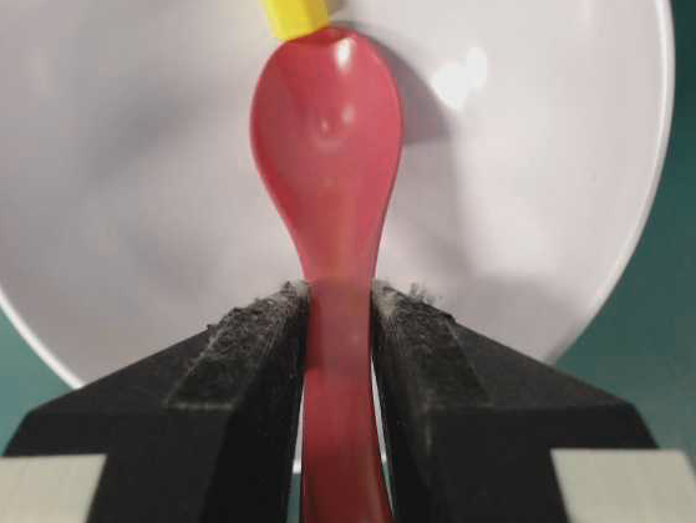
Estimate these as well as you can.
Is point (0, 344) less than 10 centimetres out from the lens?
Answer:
no
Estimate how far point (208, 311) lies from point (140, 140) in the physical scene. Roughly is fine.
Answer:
5 centimetres
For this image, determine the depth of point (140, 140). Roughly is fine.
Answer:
21 centimetres
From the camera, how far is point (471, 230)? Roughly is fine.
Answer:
19 centimetres
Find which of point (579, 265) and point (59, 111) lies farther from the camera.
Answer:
point (59, 111)
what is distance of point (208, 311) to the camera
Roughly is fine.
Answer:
21 centimetres
